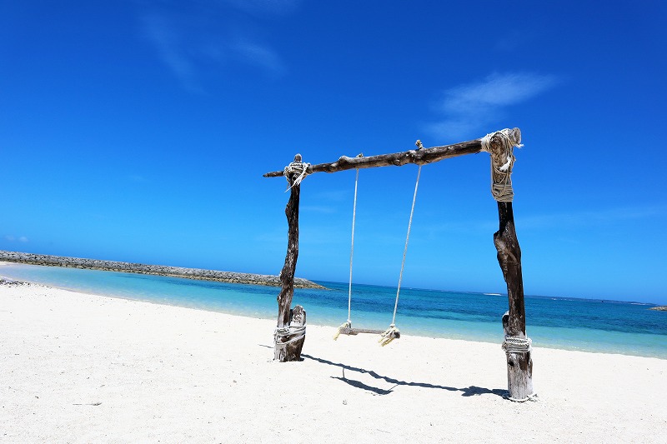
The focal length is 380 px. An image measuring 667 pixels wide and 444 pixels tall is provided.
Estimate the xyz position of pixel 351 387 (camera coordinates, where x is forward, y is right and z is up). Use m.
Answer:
(4.53, 0.21, -1.96)

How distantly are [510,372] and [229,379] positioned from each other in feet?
10.2

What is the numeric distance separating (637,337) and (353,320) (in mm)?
11997

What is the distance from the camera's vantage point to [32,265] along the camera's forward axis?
36.4 metres

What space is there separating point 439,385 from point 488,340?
699 cm

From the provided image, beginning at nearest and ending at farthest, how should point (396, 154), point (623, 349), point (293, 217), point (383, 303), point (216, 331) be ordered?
point (396, 154) → point (293, 217) → point (216, 331) → point (623, 349) → point (383, 303)

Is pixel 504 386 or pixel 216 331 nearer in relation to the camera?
pixel 504 386

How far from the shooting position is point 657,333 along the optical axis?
1862 cm

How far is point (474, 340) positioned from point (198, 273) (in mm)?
40906

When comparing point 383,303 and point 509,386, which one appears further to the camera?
point 383,303

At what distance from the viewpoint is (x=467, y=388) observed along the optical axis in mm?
4770

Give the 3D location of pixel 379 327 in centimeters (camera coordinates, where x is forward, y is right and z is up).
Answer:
(1288, 155, -356)

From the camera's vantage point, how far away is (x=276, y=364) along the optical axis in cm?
529

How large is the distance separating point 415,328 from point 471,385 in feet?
27.3

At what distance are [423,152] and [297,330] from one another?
119 inches

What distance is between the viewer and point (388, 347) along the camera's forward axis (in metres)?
7.73

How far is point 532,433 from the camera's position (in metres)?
3.31

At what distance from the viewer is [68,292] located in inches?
503

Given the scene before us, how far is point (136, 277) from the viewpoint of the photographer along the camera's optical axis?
33.0 metres

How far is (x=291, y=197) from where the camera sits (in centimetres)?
599

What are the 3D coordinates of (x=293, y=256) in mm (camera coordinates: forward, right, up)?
(5809, -613, -518)

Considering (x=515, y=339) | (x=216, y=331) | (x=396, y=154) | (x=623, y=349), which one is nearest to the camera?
(x=515, y=339)

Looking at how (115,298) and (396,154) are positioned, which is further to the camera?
(115,298)
